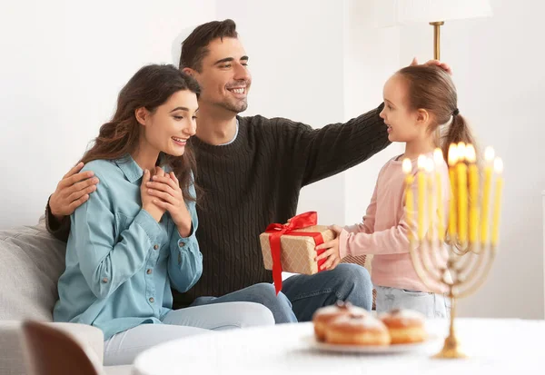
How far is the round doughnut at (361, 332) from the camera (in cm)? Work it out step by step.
Opposite edges: (325, 329), (388, 331)
Actual size ≈ 10.4 cm
Apparent size = √((388 - 325)² + (331 - 329)²) = 63 px
Focal length ≈ 1600 px
Distance from the camera = focal length × actual size / apparent size = 1600 × 10.4 / 63 = 264.1 cm
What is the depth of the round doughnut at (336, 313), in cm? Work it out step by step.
Opposite edges: (316, 339), (363, 308)
Actual size ≈ 9.4 cm
Apparent size = √((363 - 316)² + (339 - 308)²) = 56 px
Distance from the camera = focal length × actual size / apparent size = 1600 × 9.4 / 56 = 268.6 cm
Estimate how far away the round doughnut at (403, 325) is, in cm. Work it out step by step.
Opposite edges: (379, 318), (425, 319)
Actual size ≈ 7.6 cm
Apparent size = √((425 - 379)² + (319 - 318)²) = 46 px
Distance from the camera = focal length × actual size / apparent size = 1600 × 7.6 / 46 = 264.3 cm
